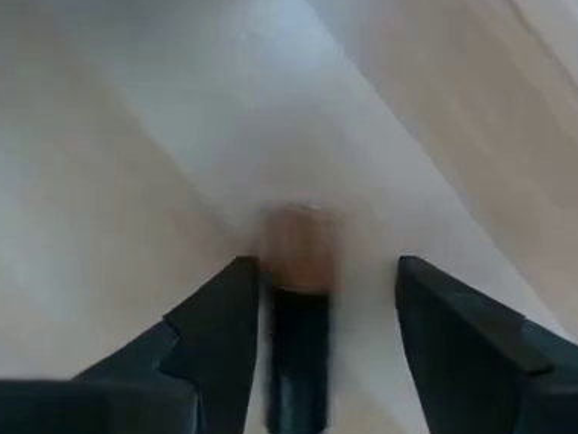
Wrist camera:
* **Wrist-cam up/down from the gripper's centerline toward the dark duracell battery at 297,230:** up
